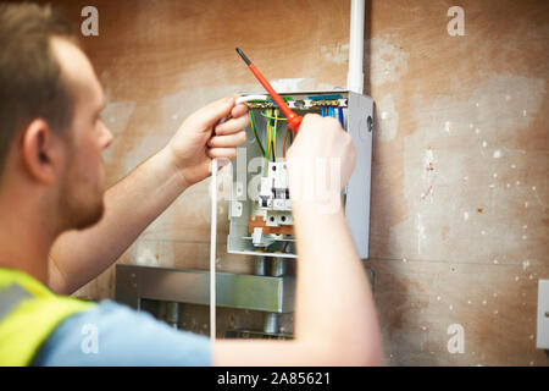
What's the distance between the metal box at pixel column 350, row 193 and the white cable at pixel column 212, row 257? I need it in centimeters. 20.8 centimeters
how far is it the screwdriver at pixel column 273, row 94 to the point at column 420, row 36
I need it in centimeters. 24.1 centimeters
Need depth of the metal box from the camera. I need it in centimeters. 112.9 centimeters
